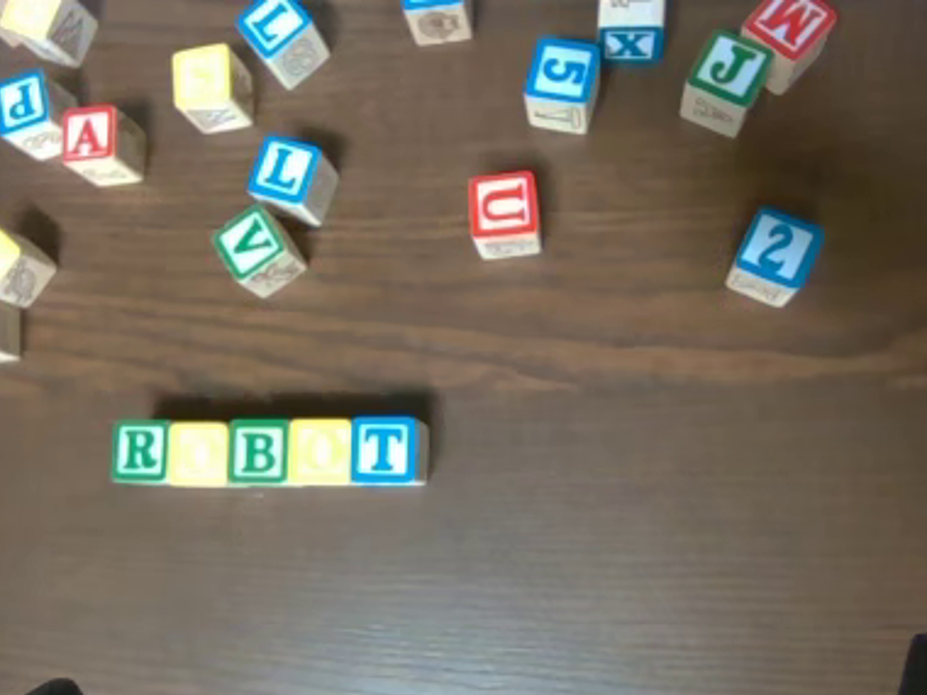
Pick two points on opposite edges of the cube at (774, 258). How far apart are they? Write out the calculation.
Real span ≈ 3.0 cm
Edge pixels: (742, 245), (808, 272)
Apparent span = √((808 − 742)² + (272 − 245)²) = 71 px
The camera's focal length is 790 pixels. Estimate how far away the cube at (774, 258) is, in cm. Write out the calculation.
Depth = focal length × real span ÷ apparent span = 790 × 3.0 ÷ 71 = 33.4 cm
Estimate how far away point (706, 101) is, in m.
0.362
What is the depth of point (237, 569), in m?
0.399
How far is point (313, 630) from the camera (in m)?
0.390
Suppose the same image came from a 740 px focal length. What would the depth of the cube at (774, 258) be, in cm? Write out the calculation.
Depth = focal length × real span ÷ apparent span = 740 × 3.0 ÷ 71 = 31.3 cm
